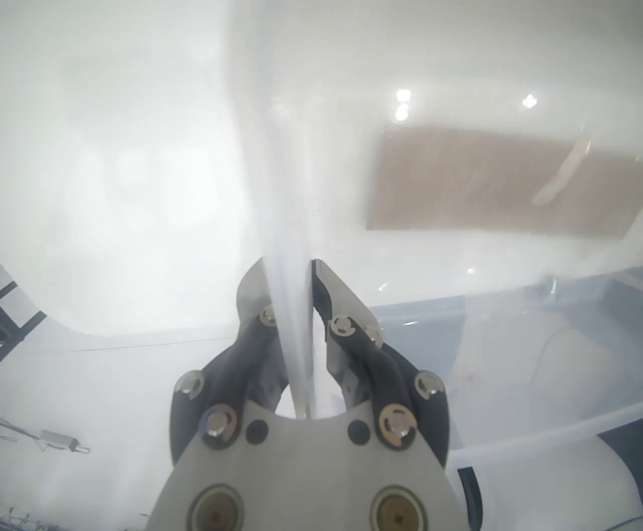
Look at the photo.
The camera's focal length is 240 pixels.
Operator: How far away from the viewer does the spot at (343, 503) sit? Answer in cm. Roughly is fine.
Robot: About 5 cm
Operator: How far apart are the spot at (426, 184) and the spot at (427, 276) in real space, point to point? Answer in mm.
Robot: About 68 mm
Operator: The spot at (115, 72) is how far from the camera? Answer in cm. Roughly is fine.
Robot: About 11 cm
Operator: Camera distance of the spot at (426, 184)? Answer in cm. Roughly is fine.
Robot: About 14 cm
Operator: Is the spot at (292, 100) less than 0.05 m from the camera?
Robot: No
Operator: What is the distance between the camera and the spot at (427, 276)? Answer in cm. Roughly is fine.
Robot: About 18 cm
